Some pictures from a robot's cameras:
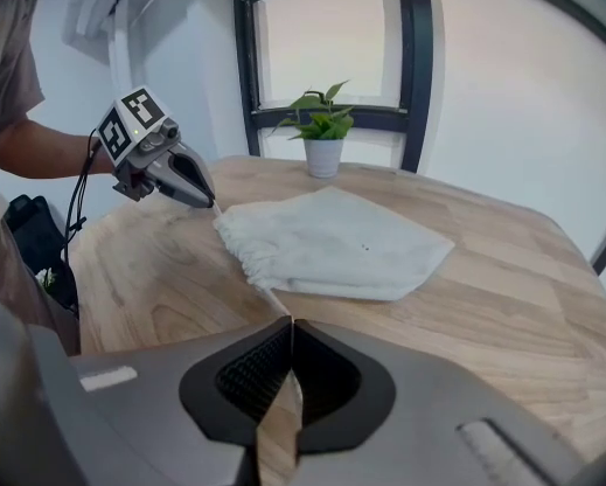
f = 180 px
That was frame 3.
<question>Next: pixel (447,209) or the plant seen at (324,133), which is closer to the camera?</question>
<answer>pixel (447,209)</answer>
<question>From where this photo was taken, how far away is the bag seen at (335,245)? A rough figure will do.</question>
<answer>~23 cm</answer>
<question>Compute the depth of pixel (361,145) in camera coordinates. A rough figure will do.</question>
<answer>~77 cm</answer>
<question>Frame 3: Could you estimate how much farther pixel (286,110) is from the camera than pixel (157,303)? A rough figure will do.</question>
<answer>~64 cm</answer>
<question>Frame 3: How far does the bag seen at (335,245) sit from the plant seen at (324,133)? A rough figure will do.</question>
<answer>~28 cm</answer>
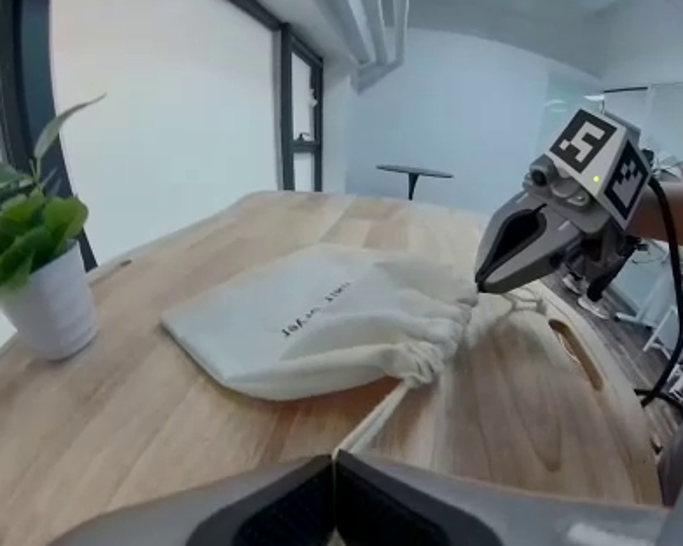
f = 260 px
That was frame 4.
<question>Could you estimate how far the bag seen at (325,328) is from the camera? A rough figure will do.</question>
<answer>~22 cm</answer>
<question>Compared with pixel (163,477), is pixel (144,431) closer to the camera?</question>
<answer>no</answer>
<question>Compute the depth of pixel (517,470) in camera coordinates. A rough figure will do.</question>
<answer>~13 cm</answer>
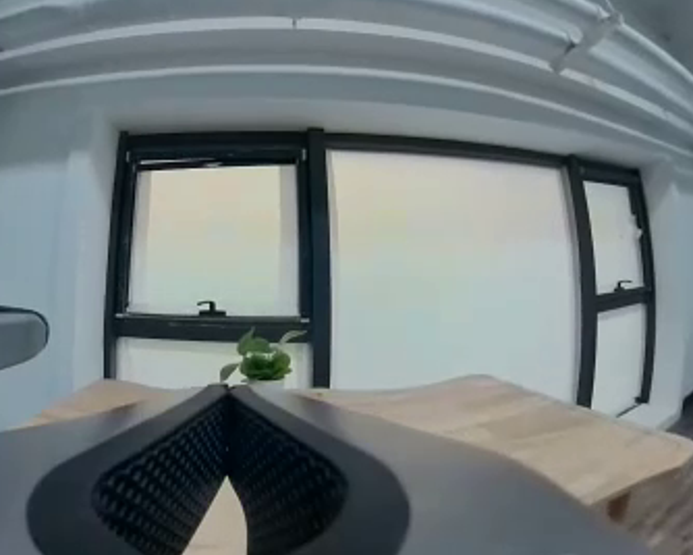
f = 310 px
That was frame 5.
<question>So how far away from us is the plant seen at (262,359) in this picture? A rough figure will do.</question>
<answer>~79 cm</answer>
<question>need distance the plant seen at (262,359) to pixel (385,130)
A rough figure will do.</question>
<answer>~114 cm</answer>
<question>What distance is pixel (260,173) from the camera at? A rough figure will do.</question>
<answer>~132 cm</answer>
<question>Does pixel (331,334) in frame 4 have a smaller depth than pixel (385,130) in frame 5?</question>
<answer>yes</answer>
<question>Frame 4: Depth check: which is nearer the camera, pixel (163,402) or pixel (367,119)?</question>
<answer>pixel (163,402)</answer>
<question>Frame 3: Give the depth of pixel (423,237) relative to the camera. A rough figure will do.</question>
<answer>~23 cm</answer>
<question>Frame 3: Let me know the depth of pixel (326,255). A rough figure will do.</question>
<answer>~21 cm</answer>
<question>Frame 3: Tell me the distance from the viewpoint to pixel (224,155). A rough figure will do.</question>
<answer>~87 cm</answer>
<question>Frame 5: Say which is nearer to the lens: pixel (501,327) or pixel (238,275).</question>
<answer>pixel (238,275)</answer>
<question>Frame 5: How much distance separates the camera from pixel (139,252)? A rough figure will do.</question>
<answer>~117 cm</answer>
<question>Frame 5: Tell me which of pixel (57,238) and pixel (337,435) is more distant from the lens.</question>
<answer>pixel (57,238)</answer>
